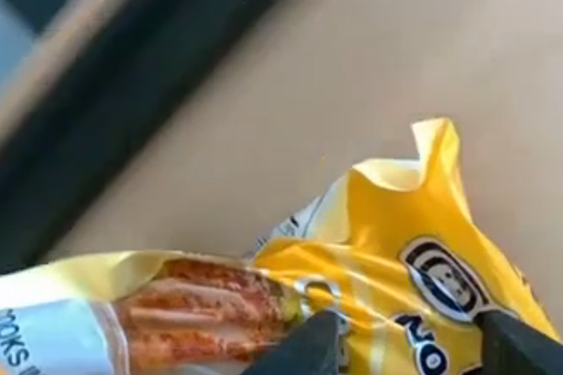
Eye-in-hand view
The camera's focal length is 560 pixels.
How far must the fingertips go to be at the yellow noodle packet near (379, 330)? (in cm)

1.3

